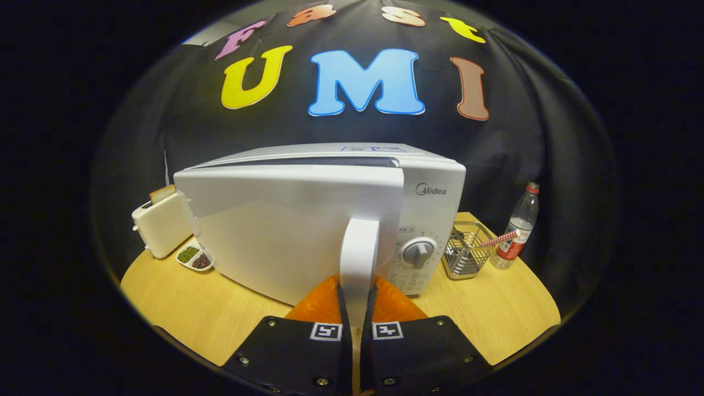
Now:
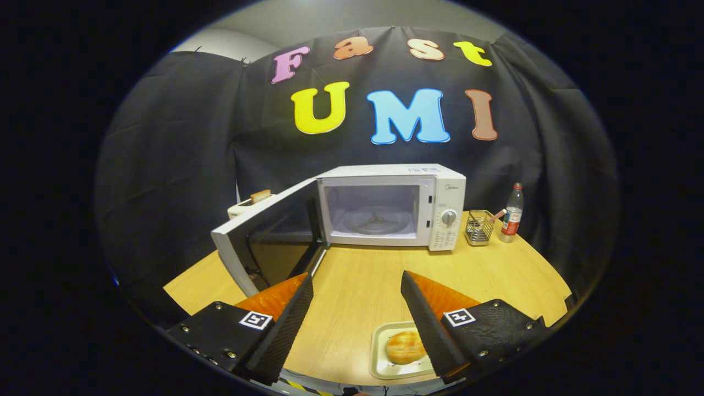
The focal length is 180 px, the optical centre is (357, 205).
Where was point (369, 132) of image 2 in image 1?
[307, 101]
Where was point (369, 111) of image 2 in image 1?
[311, 75]
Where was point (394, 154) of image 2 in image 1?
[339, 129]
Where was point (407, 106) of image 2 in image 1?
[365, 67]
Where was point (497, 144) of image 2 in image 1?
[488, 128]
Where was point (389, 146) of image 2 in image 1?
[333, 119]
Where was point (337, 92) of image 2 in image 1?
[275, 56]
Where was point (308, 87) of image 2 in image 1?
[246, 57]
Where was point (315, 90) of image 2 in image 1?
[252, 58]
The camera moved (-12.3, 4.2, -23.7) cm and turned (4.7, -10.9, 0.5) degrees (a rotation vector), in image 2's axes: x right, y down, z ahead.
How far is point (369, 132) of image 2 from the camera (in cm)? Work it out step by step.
In image 1: (307, 101)
Lens distortion: too large to triangulate
Depth ≈ 74.2 cm
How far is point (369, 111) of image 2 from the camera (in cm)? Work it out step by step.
In image 1: (311, 75)
Lens distortion: too large to triangulate
Depth ≈ 70.6 cm
